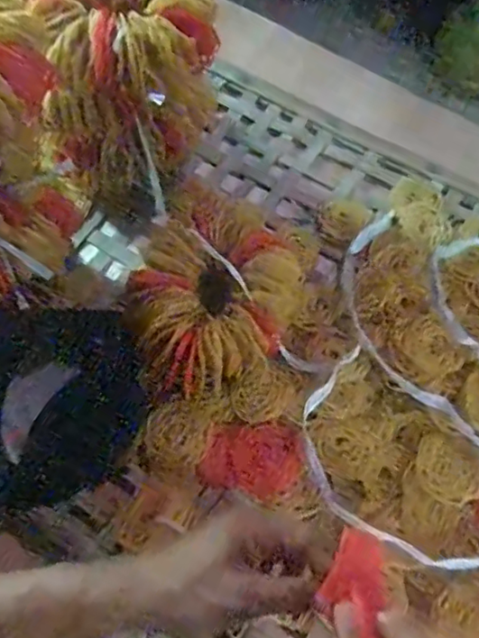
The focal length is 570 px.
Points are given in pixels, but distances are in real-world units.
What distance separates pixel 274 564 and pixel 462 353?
1.101ft

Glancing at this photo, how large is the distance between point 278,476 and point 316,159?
15.47 inches

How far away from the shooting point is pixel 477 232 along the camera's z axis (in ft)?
2.179

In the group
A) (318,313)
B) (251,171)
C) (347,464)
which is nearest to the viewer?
(347,464)

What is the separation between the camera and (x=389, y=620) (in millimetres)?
289

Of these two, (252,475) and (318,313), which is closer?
(252,475)

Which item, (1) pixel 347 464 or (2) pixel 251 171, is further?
(2) pixel 251 171

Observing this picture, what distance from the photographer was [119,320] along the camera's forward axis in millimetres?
571

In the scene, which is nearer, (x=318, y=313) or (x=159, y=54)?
(x=159, y=54)

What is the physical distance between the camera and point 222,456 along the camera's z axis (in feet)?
1.876

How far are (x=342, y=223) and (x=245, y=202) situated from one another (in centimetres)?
11.9

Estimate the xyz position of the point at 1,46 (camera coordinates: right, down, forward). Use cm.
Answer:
(-16.2, -18.6, 38.5)

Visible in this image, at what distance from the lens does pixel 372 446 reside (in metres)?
0.567

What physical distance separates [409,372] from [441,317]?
0.225 feet

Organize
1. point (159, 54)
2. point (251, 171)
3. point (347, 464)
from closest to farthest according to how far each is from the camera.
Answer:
point (159, 54) < point (347, 464) < point (251, 171)

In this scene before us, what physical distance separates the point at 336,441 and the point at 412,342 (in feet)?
0.428

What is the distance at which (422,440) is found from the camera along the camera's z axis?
56.9 cm

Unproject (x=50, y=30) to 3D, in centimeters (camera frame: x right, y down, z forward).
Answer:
(-15.5, -23.6, 46.0)

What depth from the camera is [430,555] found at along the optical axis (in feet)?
1.700

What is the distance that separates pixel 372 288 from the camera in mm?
629

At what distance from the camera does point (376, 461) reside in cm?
56.0

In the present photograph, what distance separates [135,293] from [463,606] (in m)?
0.409

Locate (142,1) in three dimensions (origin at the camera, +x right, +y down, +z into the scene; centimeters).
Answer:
(-8.5, -27.8, 49.2)
